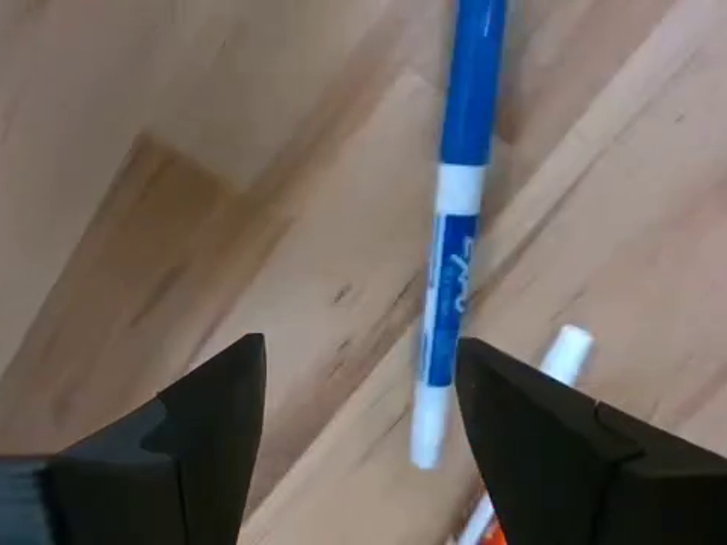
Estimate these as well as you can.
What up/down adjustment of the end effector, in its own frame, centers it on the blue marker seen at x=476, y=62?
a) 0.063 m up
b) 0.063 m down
a)
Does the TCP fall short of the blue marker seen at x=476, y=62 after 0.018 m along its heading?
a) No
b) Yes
b)
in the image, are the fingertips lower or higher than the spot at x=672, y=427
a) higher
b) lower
a)
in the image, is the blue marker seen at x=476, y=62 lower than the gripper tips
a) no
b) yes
a)
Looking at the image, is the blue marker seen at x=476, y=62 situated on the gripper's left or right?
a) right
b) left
a)
